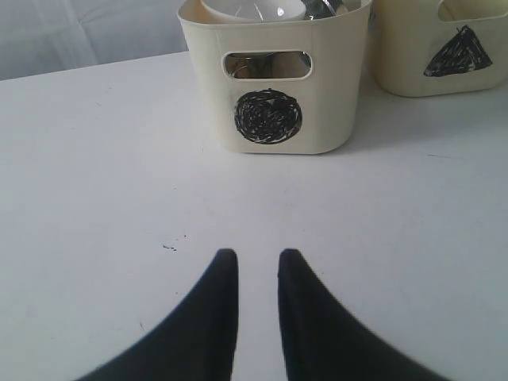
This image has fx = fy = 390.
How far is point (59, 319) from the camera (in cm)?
30.5
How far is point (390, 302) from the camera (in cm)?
28.7
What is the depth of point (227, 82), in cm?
37.5
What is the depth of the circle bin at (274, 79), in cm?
38.3
